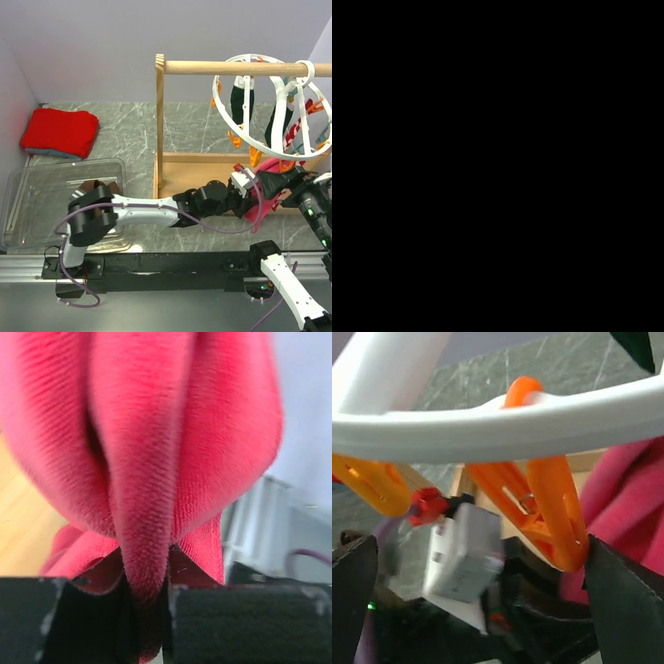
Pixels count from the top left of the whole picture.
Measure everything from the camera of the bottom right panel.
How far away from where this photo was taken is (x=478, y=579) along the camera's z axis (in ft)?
0.71

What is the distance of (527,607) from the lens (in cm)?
23.6

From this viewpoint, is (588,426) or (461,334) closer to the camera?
(588,426)

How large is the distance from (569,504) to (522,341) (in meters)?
0.78

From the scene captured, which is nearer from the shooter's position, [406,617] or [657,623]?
[657,623]

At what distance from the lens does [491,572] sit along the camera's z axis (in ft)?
0.70

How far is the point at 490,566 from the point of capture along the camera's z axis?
210 mm

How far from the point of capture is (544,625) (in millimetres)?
251

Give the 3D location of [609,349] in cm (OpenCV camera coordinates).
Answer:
(20.6, -27.6, 70.7)

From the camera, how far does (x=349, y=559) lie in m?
0.12

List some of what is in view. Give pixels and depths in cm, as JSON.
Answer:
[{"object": "orange clip", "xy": [543, 509], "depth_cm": 12.2}]

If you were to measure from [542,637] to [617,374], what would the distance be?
0.55m

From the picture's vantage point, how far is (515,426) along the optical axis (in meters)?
0.08

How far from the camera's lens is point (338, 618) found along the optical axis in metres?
0.11

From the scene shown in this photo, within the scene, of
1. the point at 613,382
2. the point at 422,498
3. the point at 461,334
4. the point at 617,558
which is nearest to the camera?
the point at 617,558

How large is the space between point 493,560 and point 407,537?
0.53 metres

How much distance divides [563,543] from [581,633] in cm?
16.1

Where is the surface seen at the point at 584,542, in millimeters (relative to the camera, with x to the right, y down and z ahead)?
(31, 16, 139)
